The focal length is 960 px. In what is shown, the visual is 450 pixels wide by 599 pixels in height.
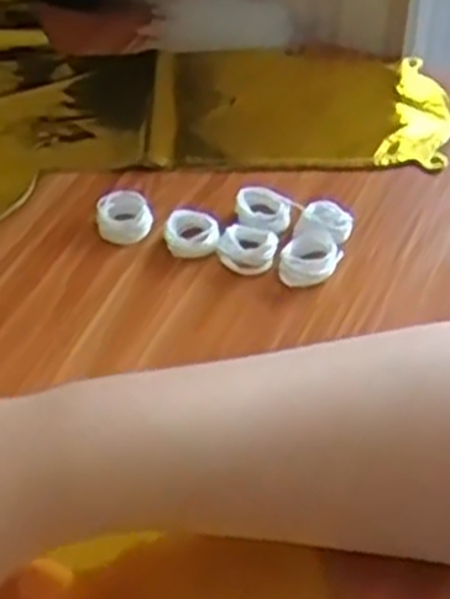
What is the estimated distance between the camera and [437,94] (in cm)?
59.9

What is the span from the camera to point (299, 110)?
0.597m

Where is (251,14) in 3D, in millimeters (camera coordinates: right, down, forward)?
(18, -196, 656)

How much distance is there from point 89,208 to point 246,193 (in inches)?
3.35

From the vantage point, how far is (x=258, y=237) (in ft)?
1.635

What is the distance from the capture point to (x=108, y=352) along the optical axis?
45.4 cm

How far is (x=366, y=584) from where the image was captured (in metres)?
0.354

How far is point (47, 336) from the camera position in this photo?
456mm

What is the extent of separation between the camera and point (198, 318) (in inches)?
18.73

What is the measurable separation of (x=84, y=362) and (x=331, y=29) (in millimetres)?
329

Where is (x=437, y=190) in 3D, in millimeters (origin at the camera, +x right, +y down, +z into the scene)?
(122, -63, 548)

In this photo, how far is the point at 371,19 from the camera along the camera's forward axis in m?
0.641

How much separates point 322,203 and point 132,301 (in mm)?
117

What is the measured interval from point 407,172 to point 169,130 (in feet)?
0.460

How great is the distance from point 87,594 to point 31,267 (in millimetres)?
185

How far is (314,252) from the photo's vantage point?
1.595ft

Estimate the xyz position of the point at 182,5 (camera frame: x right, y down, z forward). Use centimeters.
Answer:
(-2.9, -20.2, 65.7)

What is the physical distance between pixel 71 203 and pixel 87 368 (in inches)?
4.55
